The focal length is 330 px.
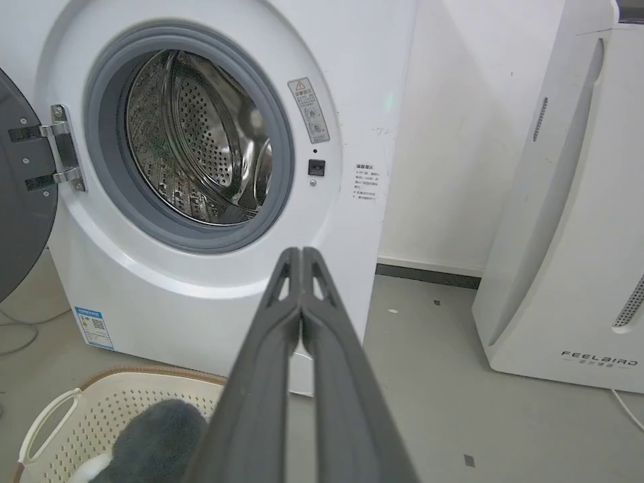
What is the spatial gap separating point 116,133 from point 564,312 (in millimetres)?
854

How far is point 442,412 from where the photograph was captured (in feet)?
2.206

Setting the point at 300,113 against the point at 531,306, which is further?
the point at 531,306

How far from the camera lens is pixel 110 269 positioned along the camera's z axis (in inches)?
22.63

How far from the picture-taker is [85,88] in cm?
44.8

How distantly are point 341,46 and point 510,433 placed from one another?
71.9 cm

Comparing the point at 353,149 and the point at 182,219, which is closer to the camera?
the point at 353,149

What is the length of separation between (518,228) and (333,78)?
0.514m

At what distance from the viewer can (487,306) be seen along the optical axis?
0.810 m

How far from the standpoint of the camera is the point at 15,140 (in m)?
0.419

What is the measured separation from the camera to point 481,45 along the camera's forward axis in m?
0.754

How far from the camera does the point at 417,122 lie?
0.846m

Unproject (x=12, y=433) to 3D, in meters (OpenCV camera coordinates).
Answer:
(-0.566, 0.354, 0.543)

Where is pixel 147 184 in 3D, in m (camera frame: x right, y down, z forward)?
(-0.327, -0.108, 0.598)

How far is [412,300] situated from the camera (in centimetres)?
98.4

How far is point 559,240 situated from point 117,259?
2.507ft

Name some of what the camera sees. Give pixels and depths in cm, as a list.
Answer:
- washing machine door (11, 202): 43.7 cm
